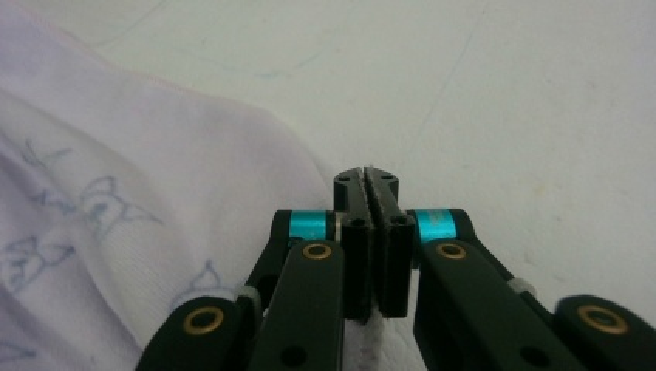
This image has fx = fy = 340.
Figure out whether the spot at pixel 567,93 or the spot at pixel 543,254 is nearer the camera. Answer in JSON. Answer: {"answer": "spot at pixel 543,254"}
Figure out whether the spot at pixel 562,129 or the spot at pixel 17,57 is nearer the camera. Answer in JSON. Answer: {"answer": "spot at pixel 562,129"}
Figure out whether the spot at pixel 234,27 or the spot at pixel 198,220 is nearer the camera. Answer in JSON. Answer: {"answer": "spot at pixel 198,220"}
Please report the distance between the lens and the spot at pixel 68,245. Report lengths in centimeters. Answer in JSON. Answer: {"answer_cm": 12.9}
